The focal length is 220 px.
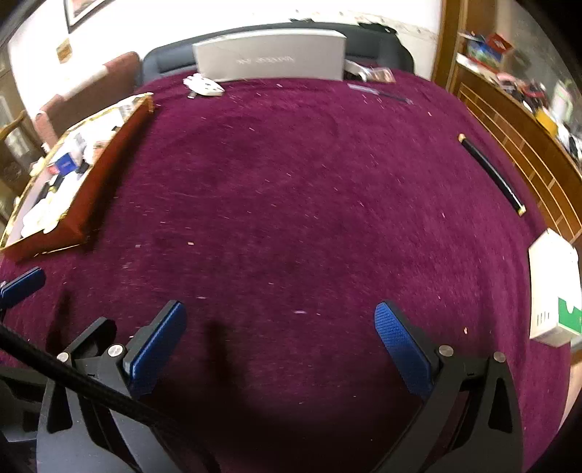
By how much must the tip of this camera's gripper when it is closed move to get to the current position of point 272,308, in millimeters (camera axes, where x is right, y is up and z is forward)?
(-5, -4, -2)

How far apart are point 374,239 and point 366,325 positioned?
6.2 centimetres

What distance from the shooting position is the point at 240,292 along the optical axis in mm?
134

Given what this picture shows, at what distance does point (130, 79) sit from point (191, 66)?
53.4 cm

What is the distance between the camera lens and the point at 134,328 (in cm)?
12.0

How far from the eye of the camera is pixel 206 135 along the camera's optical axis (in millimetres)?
242

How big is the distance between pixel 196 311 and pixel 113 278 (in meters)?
0.08

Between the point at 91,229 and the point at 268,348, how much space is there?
21.2 centimetres

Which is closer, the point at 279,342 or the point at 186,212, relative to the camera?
the point at 279,342

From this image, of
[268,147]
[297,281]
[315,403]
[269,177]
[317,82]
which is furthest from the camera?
[317,82]

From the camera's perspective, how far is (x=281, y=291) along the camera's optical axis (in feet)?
0.43

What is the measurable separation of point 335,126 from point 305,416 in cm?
27.6

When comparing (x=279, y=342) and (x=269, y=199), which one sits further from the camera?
(x=269, y=199)

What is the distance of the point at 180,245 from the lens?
0.15m

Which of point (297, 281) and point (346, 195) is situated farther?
point (346, 195)

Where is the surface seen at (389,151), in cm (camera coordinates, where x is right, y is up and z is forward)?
(11.9, 9.4, 20.7)

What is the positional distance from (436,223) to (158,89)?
2.097 ft

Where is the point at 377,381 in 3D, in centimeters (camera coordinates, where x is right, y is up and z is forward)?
(5.4, -8.0, 9.7)

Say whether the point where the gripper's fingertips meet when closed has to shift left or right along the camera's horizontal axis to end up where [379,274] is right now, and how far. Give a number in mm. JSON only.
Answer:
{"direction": "right", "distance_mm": 64}

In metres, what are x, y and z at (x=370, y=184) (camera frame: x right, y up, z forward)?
(0.079, 0.047, 0.179)

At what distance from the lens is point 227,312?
127 millimetres

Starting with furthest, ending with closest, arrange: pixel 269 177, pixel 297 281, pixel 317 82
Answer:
pixel 317 82, pixel 269 177, pixel 297 281

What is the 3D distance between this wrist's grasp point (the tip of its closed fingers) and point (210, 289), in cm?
4.6

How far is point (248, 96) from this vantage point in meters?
0.31

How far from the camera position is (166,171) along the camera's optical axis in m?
0.21

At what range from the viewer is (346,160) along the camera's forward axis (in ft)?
0.65

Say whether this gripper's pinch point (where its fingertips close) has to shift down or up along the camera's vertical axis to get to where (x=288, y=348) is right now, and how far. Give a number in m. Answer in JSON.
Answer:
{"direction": "down", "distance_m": 0.024}
